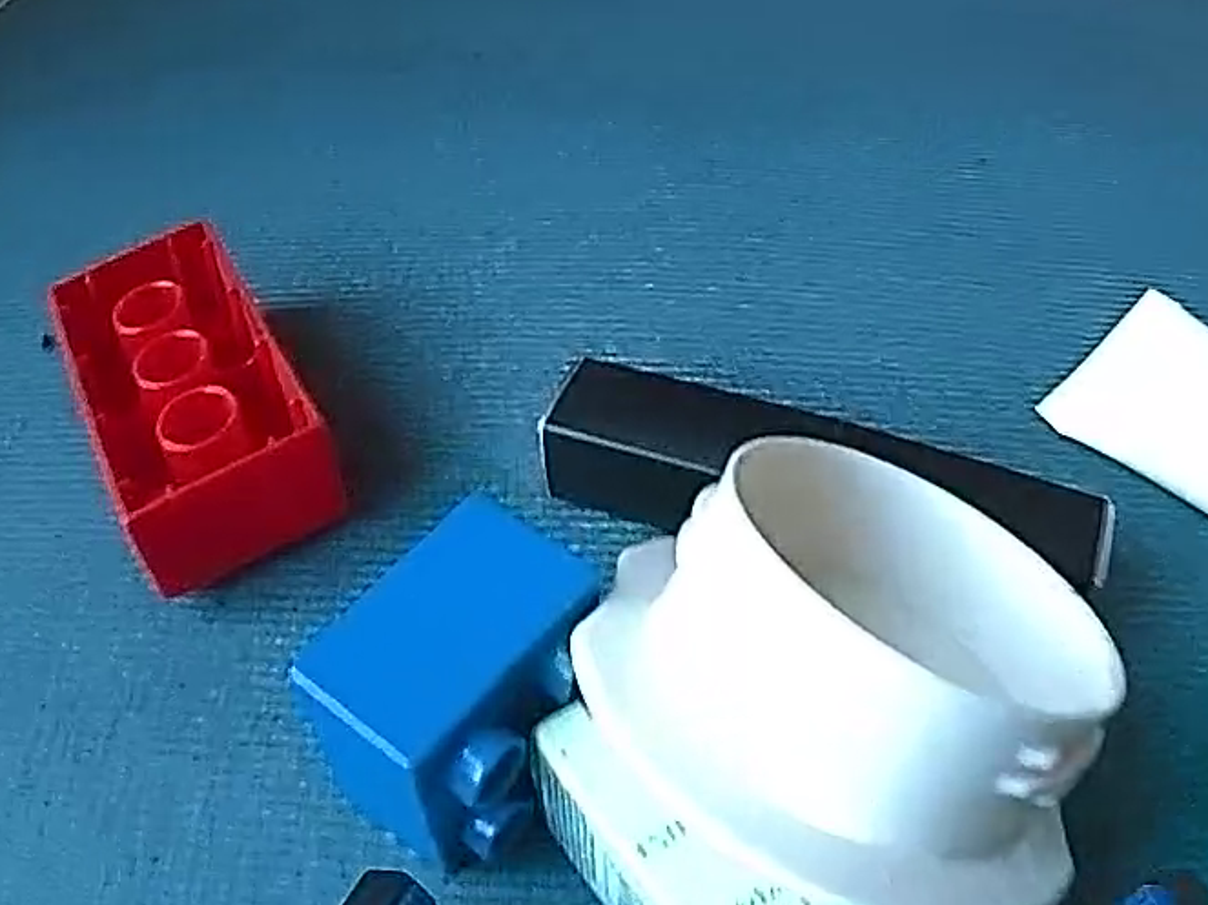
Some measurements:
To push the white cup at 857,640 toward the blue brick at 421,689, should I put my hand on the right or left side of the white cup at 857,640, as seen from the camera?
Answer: right
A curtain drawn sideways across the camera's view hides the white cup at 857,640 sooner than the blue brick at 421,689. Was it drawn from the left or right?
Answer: right
